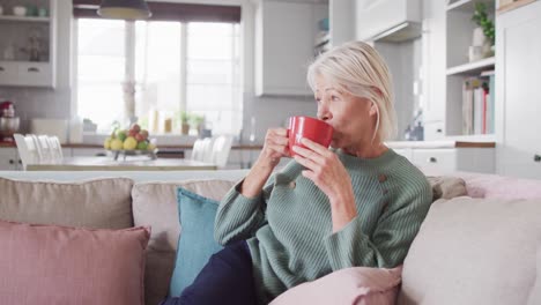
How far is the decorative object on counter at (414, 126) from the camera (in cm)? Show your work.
Edge pixels: (419, 109), (419, 140)
Actual span ≈ 23.8 cm
Apparent span = 140 - 109 = 31 px
Focal length ≈ 590 px
Distance = focal length × actual span / apparent span = 590 × 23.8 / 31 = 453.0 cm
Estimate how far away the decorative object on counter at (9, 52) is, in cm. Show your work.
Edge pixels: (9, 42), (9, 60)
Actual span ≈ 18.6 cm
Apparent span = 60 - 42 = 18 px
Distance = focal length × actual span / apparent span = 590 × 18.6 / 18 = 609.7 cm
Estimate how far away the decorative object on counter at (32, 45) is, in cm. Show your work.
Edge pixels: (34, 29), (34, 61)
Actual span ≈ 34.4 cm
Apparent span = 61 - 29 = 32 px
Distance = focal length × actual span / apparent span = 590 × 34.4 / 32 = 634.2 cm
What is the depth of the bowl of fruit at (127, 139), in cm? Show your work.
Edge pixels: (103, 146), (155, 146)
Actual span ≈ 34.2 cm
Apparent span = 155 - 103 = 52 px
Distance = focal length × actual span / apparent span = 590 × 34.2 / 52 = 388.0 cm
